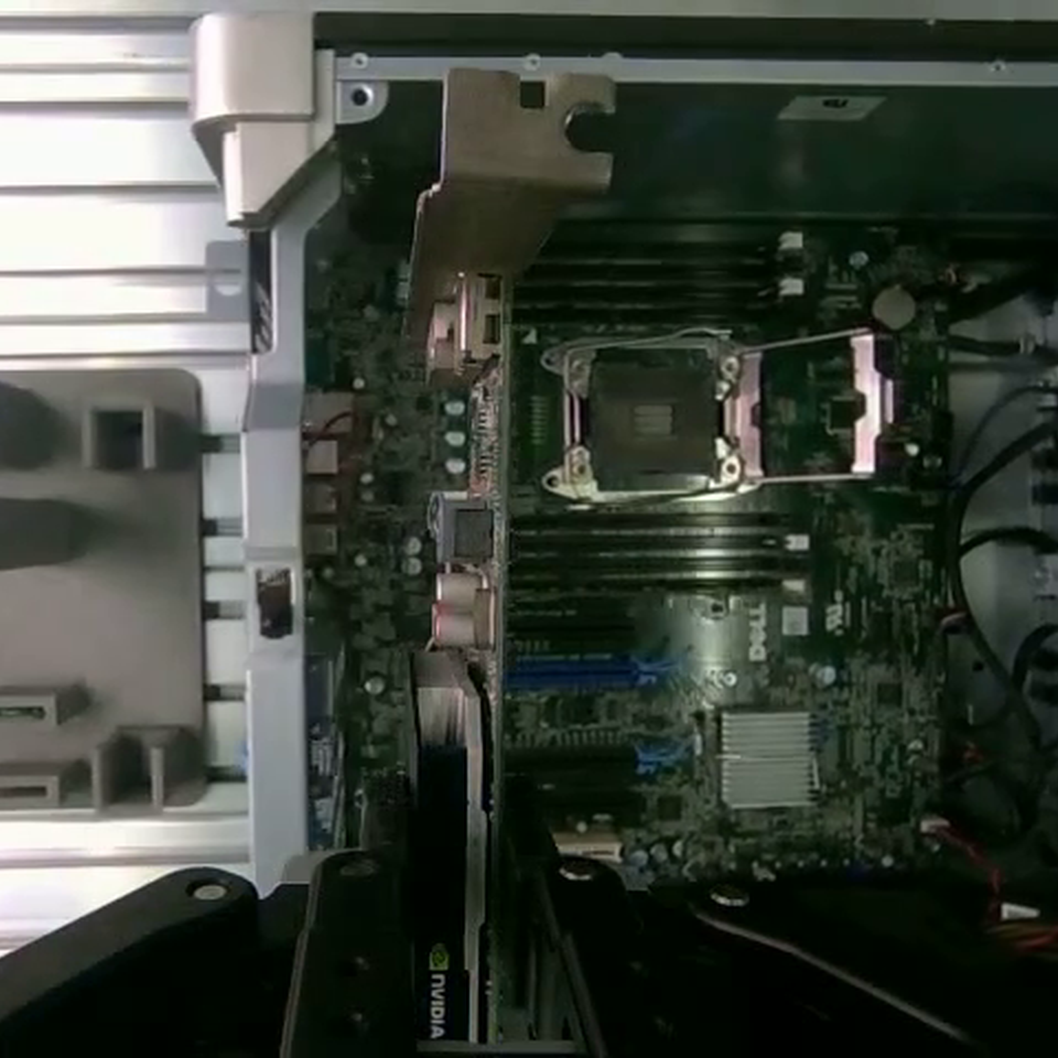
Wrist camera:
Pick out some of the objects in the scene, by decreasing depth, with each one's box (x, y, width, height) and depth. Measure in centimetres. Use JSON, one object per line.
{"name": "silver heatsink", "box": [721, 712, 97, 97], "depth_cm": 40.3}
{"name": "blue plastic part", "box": [505, 655, 172, 37], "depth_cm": 40.2}
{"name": "green motherboard", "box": [306, 225, 646, 659], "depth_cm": 39.9}
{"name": "blue plastic part", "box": [635, 741, 55, 37], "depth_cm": 39.8}

